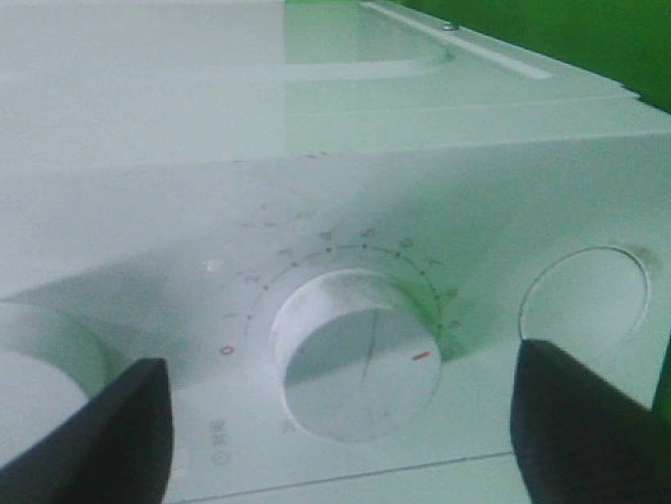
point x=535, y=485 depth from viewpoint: 11 centimetres
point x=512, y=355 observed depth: 17 centimetres
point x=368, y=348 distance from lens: 14 centimetres
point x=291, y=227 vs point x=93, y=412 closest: point x=93, y=412
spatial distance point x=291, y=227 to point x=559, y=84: 11 centimetres
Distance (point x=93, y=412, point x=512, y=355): 11 centimetres
